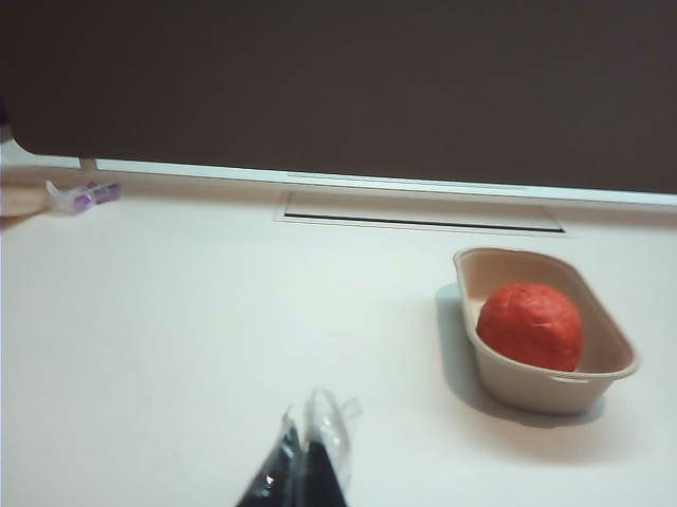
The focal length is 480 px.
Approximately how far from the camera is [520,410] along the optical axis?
344 mm

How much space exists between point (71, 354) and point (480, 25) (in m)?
0.605

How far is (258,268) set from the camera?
1.672 ft

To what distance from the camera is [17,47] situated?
65.8 centimetres

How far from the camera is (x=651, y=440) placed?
324mm

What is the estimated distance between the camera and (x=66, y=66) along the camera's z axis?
0.671 m

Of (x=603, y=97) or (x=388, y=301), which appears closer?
(x=388, y=301)

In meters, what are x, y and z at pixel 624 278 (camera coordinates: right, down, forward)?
(0.309, 0.026, 0.539)

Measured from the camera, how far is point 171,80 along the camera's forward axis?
0.679 metres

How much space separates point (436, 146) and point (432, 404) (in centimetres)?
46.8

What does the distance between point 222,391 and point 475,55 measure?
55.0 centimetres

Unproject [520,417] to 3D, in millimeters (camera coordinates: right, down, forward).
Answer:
(121, 114, 337)

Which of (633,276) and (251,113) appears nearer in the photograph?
(633,276)

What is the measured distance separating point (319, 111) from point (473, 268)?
360 millimetres

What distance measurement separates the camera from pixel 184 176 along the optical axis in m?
0.764

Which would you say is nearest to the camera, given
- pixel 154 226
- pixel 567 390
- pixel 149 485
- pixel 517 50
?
pixel 149 485

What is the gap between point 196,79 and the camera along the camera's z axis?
0.678 metres

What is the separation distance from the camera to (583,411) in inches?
13.58

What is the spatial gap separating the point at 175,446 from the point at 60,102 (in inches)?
23.87

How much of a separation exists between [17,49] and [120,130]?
16.4 cm

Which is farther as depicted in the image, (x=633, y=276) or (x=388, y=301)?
(x=633, y=276)

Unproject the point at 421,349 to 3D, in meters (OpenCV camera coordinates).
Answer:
(0.062, 0.079, 0.401)

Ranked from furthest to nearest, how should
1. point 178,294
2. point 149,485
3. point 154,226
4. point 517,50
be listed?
point 517,50 > point 154,226 > point 178,294 > point 149,485
